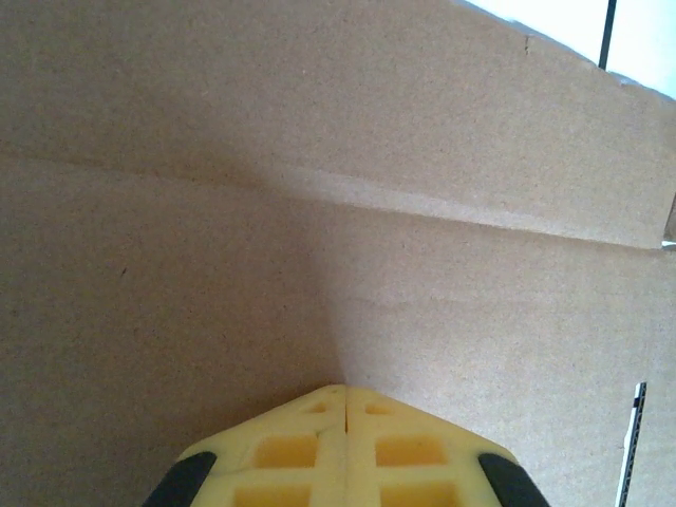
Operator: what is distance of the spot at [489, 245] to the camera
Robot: 11.3 centimeters.
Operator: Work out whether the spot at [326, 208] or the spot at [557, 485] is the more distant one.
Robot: The spot at [557, 485].
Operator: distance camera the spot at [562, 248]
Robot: 12.7 centimeters.
